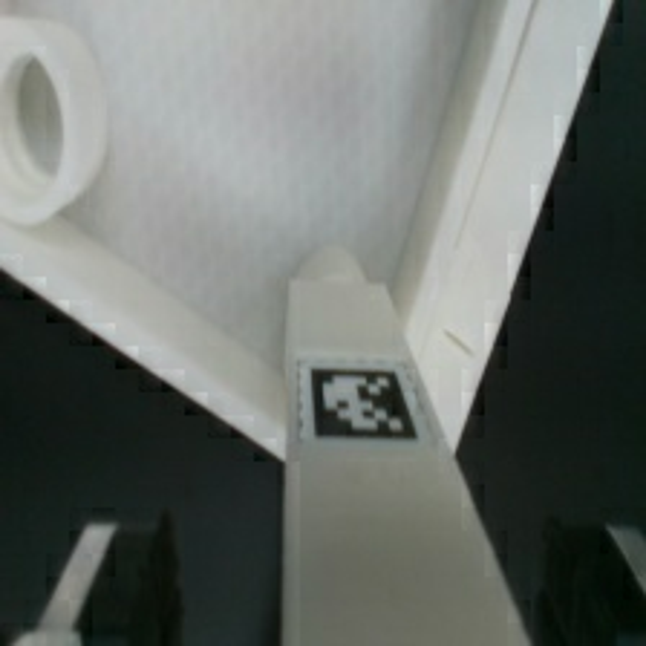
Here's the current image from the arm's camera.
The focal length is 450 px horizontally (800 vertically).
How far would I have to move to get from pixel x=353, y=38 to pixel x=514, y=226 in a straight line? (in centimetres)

It comes to 6.5 centimetres.

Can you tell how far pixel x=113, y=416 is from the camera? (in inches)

Depth: 7.0 inches.

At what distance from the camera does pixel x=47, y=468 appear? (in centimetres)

18.0 centimetres.

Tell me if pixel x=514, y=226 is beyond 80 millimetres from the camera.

yep

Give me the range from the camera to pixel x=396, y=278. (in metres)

Around 0.174 metres.

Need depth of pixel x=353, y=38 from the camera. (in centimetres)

The depth is 16.0 centimetres.

